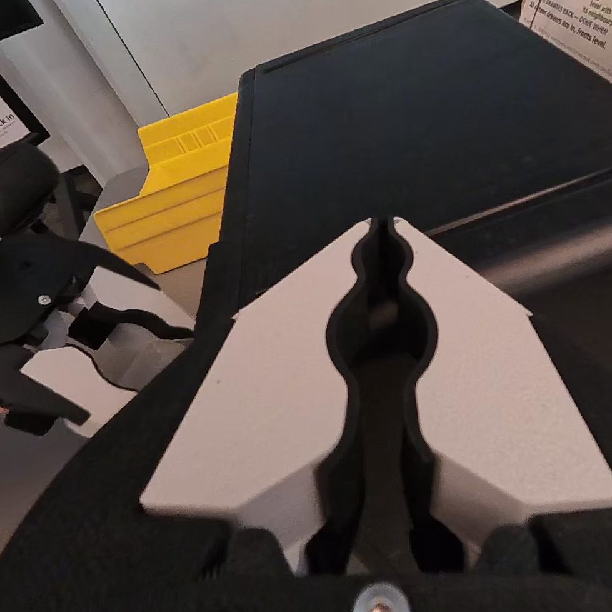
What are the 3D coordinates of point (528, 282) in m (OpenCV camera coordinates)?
(0.060, -0.006, 0.128)

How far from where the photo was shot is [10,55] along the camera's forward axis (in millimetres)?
2525

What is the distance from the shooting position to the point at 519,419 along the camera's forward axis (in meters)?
0.073

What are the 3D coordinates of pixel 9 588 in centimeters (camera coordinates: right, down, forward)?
(-3.2, 3.1, 6.6)

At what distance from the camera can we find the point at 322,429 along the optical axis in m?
0.076

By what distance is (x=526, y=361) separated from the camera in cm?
8.1

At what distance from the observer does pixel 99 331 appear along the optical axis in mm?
342

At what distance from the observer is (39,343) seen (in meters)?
0.297

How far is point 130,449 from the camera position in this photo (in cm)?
7.8

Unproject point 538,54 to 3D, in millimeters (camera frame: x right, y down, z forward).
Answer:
(102, -111, 199)

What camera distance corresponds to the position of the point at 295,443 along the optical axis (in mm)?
75

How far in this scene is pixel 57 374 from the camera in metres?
0.287
